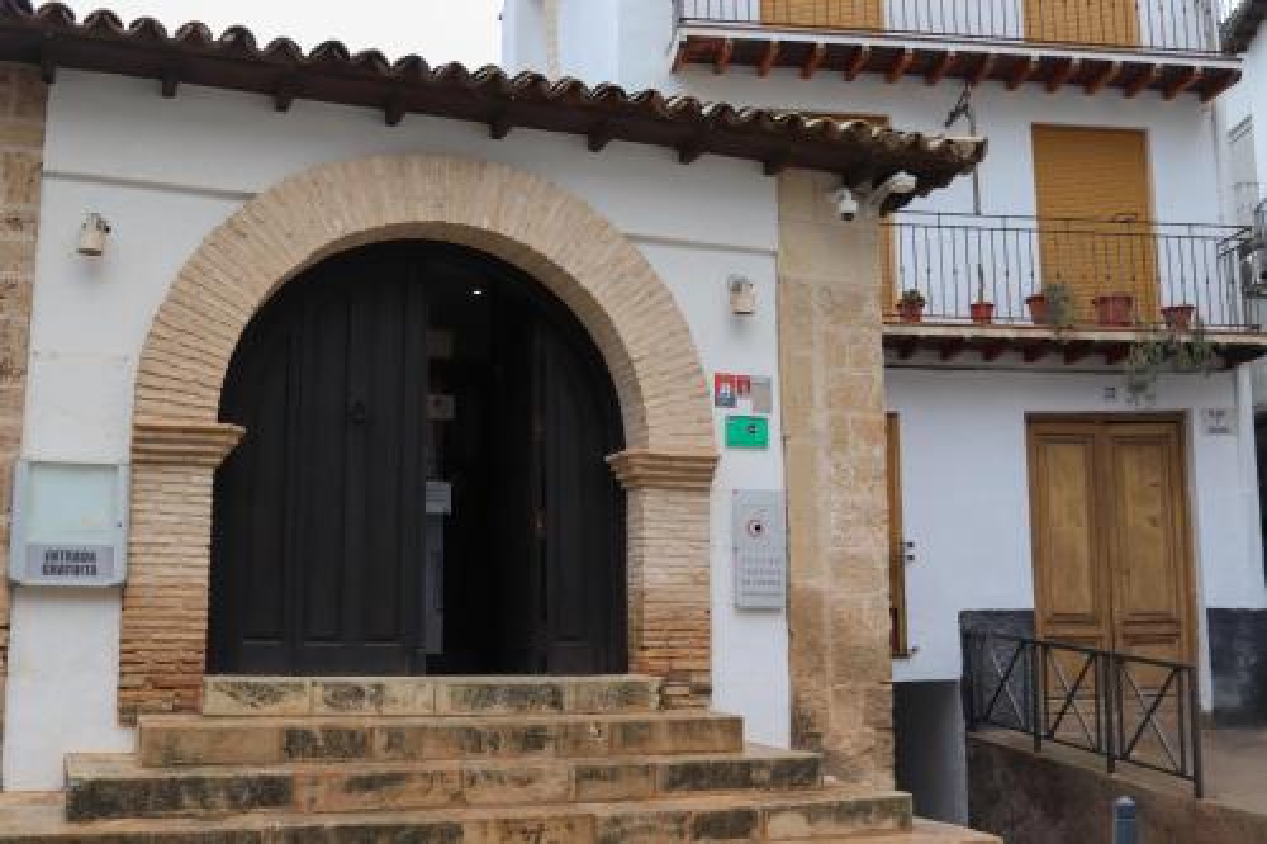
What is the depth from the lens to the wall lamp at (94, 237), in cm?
674.6
